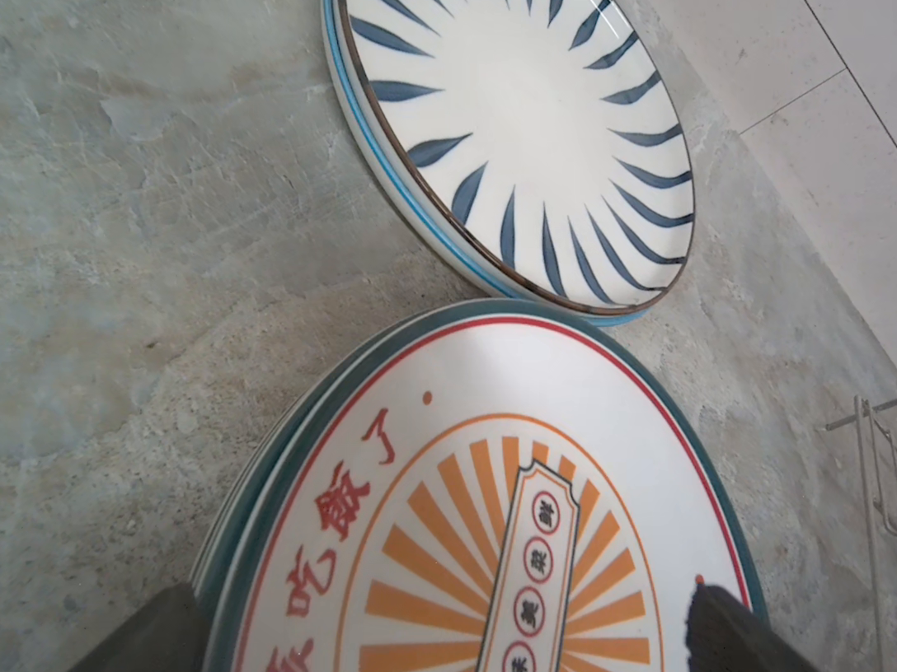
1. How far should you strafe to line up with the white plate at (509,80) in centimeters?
3.3 right
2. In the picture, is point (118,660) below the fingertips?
yes
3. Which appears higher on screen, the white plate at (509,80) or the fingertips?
the white plate at (509,80)
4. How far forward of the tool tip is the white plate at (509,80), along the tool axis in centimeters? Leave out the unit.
20.0
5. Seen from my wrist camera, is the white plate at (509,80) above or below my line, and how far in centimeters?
5.9 up
